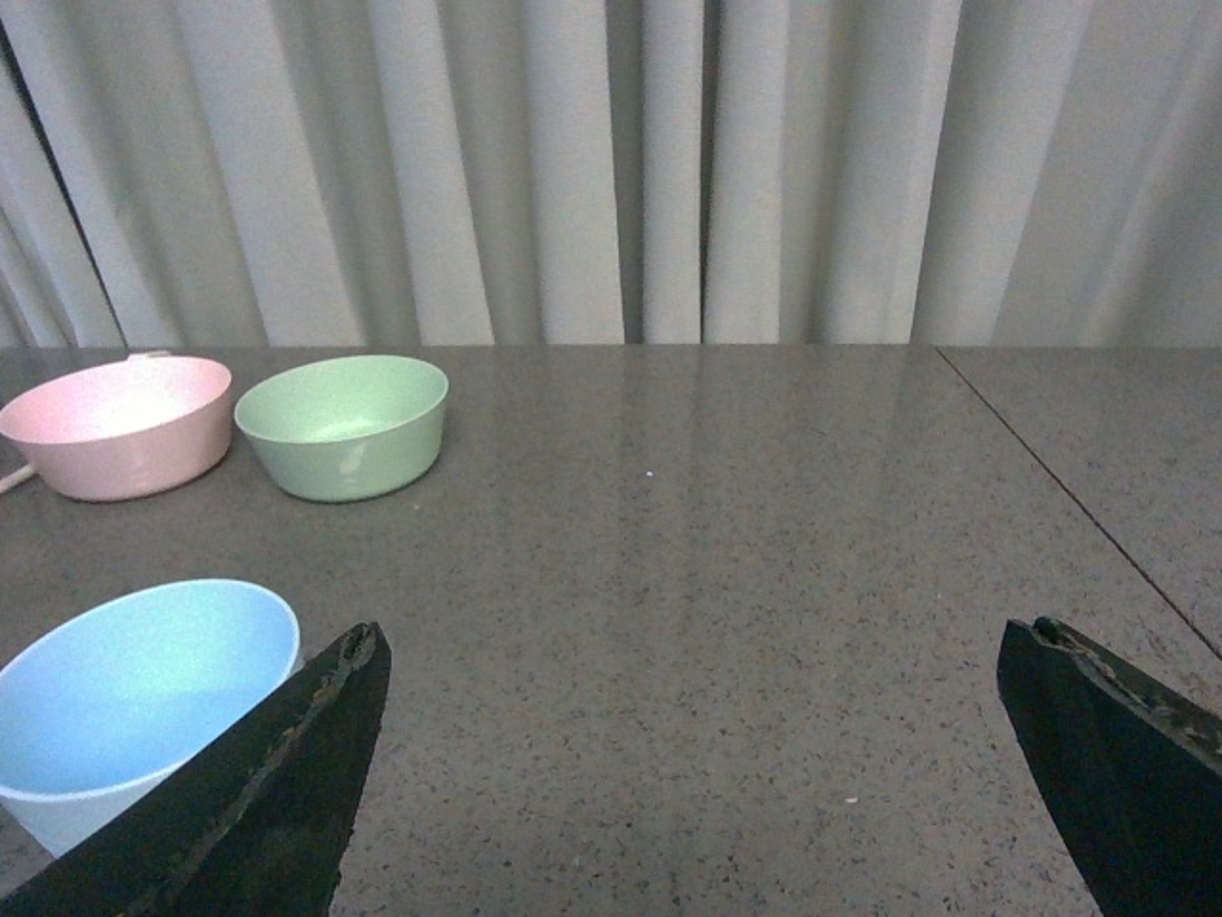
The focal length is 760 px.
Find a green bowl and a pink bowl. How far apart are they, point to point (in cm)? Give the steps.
Green bowl: at (363, 405), depth ~ 49.1 cm
Pink bowl: at (117, 444), depth ~ 40.0 cm
Difference in the image plane ~ 10.6 cm
Depth difference = 49.1 - 40.0 = 9.1 cm
Total distance = sqrt(difference in the image plane**2 + depth difference**2) = sqrt(10.6**2 + 9.1**2) = 14.0 cm
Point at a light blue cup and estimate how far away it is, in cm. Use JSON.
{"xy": [146, 677], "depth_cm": 23.8}
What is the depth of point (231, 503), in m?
0.422
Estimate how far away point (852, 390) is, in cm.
54.7
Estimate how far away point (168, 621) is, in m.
0.236
